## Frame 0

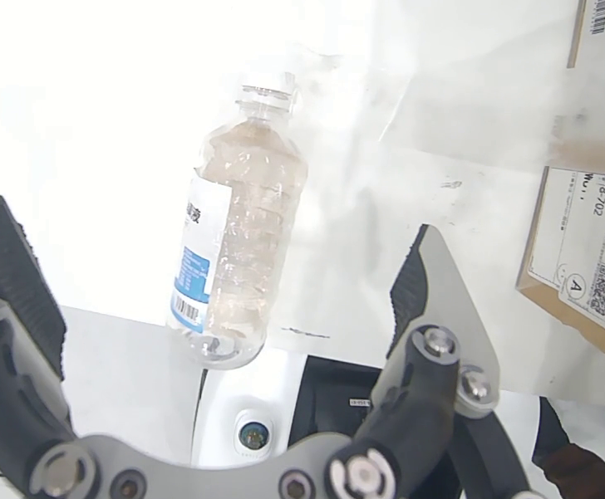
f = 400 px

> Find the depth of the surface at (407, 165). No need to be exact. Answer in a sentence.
The camera sees the surface at (407, 165) at a depth of 11 inches.
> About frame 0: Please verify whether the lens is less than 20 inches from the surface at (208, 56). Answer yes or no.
yes
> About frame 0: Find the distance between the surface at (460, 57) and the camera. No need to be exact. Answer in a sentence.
The estimated depth of the surface at (460, 57) from the camera is 10 inches.
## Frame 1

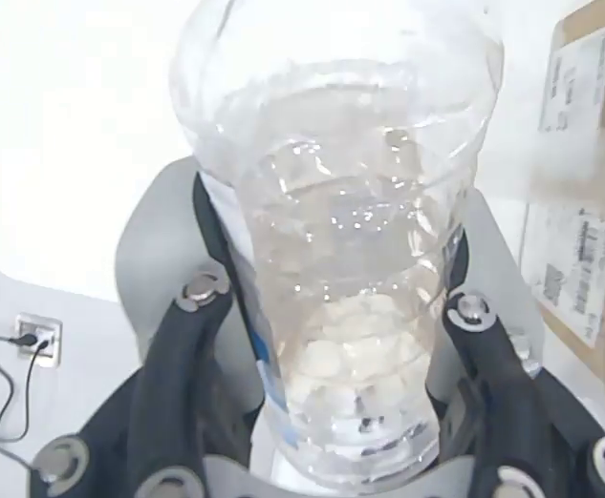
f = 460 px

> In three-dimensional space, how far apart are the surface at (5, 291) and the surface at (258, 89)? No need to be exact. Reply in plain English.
Straight-line distance, the surface at (5, 291) to the surface at (258, 89): 51 inches.
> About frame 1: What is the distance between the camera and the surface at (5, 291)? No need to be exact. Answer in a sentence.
From the look of it, the surface at (5, 291) is 46 inches from the camera.
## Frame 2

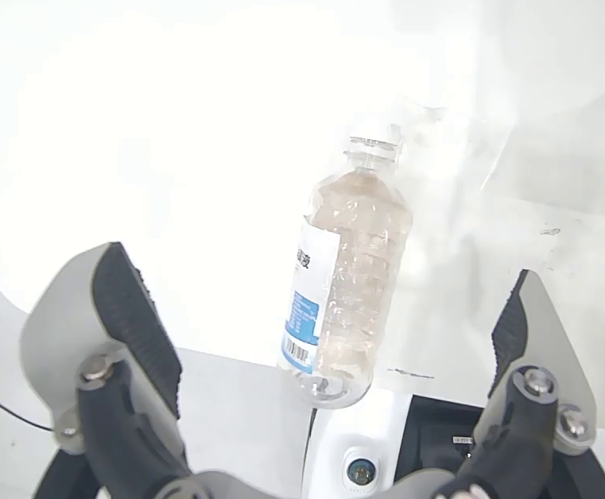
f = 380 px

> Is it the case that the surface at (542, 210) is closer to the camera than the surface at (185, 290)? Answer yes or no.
yes
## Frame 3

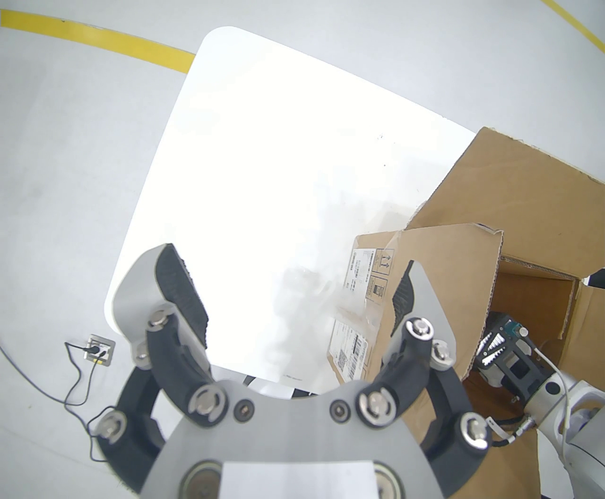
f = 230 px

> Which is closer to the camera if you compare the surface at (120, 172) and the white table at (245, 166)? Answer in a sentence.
Of the surface at (120, 172) and the white table at (245, 166), the camera is closer to the white table at (245, 166).
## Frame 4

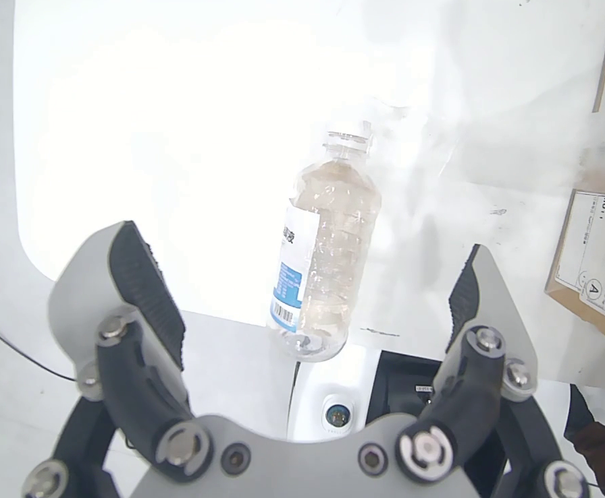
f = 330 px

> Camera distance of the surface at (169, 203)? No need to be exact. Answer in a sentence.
In camera coordinates, the surface at (169, 203) has a depth of 11 inches.
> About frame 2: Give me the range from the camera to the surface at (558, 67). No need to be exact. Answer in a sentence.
The distance from the camera to the surface at (558, 67) is 9 inches.
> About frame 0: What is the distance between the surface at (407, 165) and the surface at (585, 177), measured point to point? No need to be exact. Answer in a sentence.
The direct distance between the surface at (407, 165) and the surface at (585, 177) works out to 4 inches.
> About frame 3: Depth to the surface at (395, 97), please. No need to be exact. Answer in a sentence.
The range from the camera to the surface at (395, 97) is 17 inches.
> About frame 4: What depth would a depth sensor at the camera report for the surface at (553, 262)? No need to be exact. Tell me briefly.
The surface at (553, 262) is at a depth of 11 inches.
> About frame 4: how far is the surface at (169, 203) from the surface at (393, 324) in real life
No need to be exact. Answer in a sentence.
The Euclidean distance from the surface at (393, 324) to the surface at (169, 203) measures 9 inches.
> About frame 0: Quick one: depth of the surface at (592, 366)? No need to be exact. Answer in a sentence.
Looking through the camera, the surface at (592, 366) is about 14 inches away.
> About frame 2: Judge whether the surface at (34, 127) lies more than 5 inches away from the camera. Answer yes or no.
yes
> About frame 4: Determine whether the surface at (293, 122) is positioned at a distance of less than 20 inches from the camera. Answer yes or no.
yes
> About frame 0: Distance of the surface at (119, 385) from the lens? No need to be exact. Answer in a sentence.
The distance between the lens and the surface at (119, 385) is 39 inches.
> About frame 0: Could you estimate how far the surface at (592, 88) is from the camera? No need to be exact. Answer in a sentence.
The camera is separated from the surface at (592, 88) by 10 inches.
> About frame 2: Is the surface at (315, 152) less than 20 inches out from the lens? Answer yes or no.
yes
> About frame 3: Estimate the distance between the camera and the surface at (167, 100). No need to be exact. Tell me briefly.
The camera depth at the surface at (167, 100) is 39 inches.
